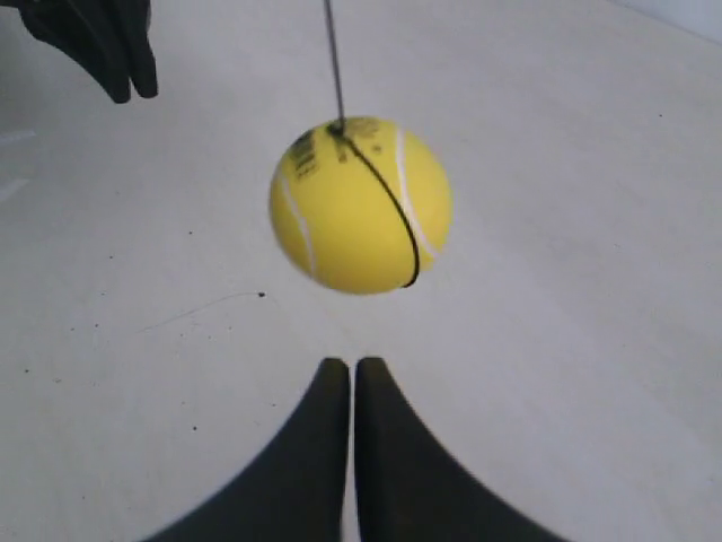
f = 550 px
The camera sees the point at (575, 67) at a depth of 460 millimetres.
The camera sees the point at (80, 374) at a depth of 282 millimetres.
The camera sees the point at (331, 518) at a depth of 62 millimetres.
